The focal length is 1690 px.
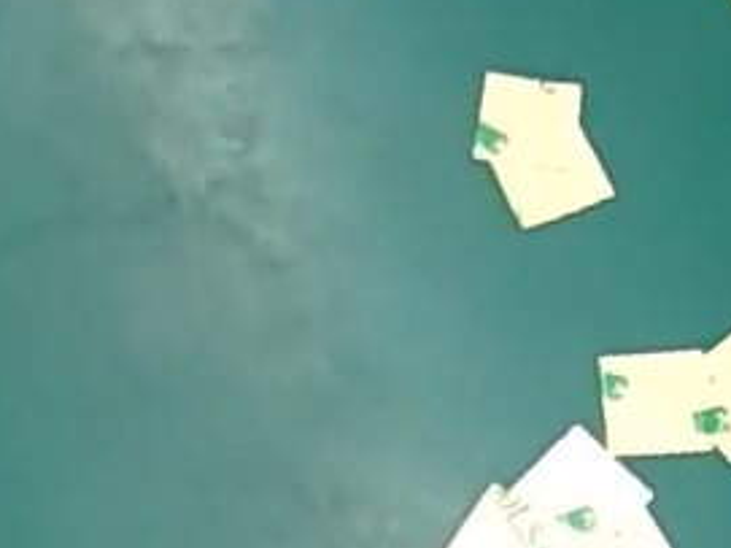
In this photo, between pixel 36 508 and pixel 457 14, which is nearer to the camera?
pixel 36 508

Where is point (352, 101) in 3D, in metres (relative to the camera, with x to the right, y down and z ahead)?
(-0.002, -0.027, 0.263)

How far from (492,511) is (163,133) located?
7.9 cm

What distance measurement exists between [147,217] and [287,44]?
3.6 cm

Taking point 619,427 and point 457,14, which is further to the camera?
point 457,14

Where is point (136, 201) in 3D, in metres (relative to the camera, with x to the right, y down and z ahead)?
(-0.034, -0.011, 0.259)

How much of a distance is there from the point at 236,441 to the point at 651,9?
95mm

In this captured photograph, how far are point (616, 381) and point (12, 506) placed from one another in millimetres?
87

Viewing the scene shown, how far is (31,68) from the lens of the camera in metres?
0.270

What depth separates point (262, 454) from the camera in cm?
24.2

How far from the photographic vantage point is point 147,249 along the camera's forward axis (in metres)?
0.257

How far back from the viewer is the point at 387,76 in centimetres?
26.4

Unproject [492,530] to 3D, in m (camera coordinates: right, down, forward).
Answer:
(0.018, 0.036, 0.234)

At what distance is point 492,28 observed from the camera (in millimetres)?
267

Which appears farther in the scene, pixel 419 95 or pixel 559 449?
pixel 419 95

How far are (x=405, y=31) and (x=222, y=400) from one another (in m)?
0.066

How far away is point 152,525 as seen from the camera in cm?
24.0

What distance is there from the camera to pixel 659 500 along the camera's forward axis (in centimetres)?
23.5

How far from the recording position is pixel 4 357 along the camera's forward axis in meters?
0.252

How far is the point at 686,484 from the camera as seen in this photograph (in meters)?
0.236

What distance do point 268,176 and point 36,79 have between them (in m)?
0.041
